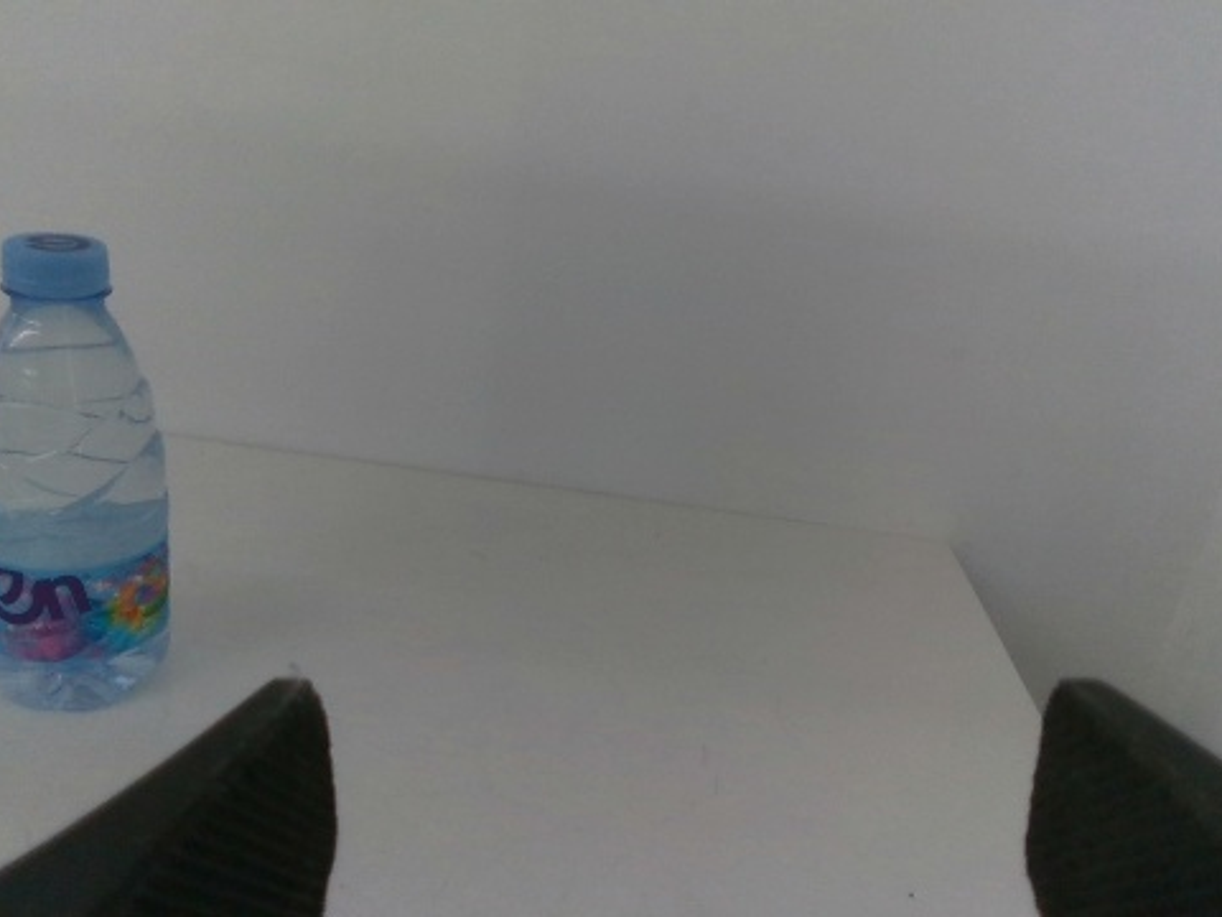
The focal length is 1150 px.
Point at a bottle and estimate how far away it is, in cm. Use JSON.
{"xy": [67, 449], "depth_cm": 38.1}
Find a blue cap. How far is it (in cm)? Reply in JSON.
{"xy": [54, 263], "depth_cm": 36.7}
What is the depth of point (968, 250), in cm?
60.7
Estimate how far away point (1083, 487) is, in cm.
65.8
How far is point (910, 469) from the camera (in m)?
0.655
